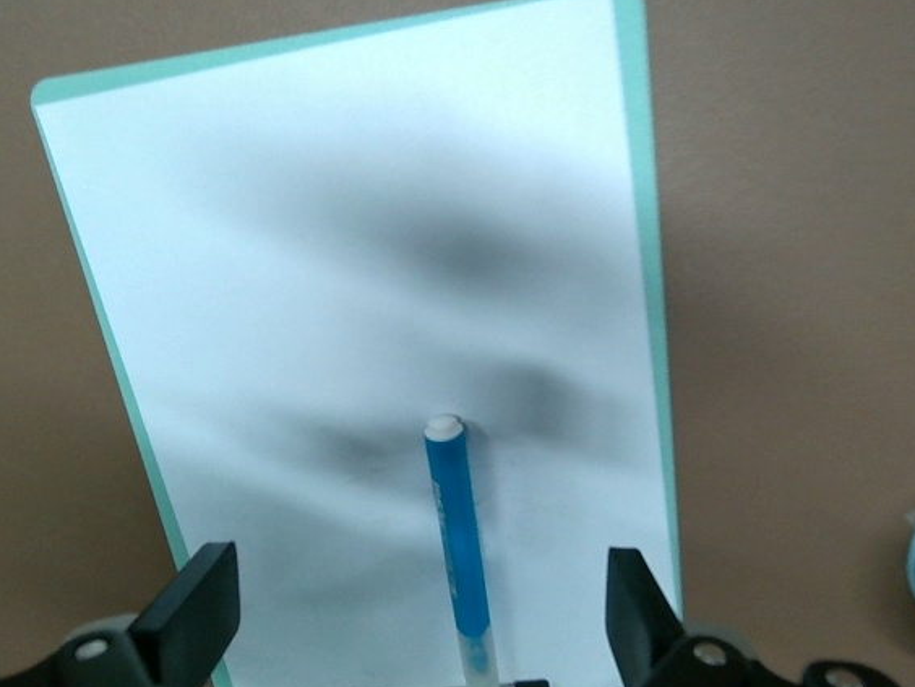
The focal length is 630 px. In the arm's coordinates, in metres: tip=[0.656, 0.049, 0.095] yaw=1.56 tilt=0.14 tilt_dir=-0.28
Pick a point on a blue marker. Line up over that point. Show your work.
Blue marker: pixel (445, 432)
Going straight down, the gripper lands at: (447, 433)
Gap right in the picture ≈ -0.001 m
Gap up in the picture ≈ 0.000 m
Picture right, in the arm's axes = (cos(yaw), sin(yaw)) = (cos(1.56), sin(1.56)) = (0.011, 1.000)
Picture up, in the arm's axes = (-sin(yaw), cos(yaw)) = (-1.000, 0.011)
Move = gap right · picture right + gap up · picture up = -0.001 · (0.011, 1.000) + 0.000 · (-1.000, 0.011) = (0.000, -0.001) m
Goal = tip + move = (0.656, 0.049) + (0.000, -0.001) = (0.656, 0.048) m
Distance to move = √(0.000² + (-0.001)²) = 0.001 m
Lined up already (within 0.02 m)? 0.001 < 0.02, so yes
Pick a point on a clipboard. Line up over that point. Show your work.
Clipboard: pixel (347, 234)
Going straight down, the gripper lands at: (447, 433)
Gap right in the picture ≈ -0.037 m
Gap up in the picture ≈ 0.077 m
Picture right, in the arm's axes = (cos(yaw), sin(yaw)) = (cos(1.56), sin(1.56)) = (0.011, 1.000)
Picture up, in the arm's axes = (-sin(yaw), cos(yaw)) = (-1.000, 0.011)
Move = gap right · picture right + gap up · picture up = -0.037 · (0.011, 1.000) + 0.077 · (-1.000, 0.011) = (-0.077, -0.036) m
Goal = tip + move = (0.656, 0.049) + (-0.077, -0.036) = (0.579, 0.013) m
Distance to move = √((-0.077)² + (-0.036)²) = 0.085 m
Lined up already (within 0.02 m)? 0.085 ≥ 0.02, so no
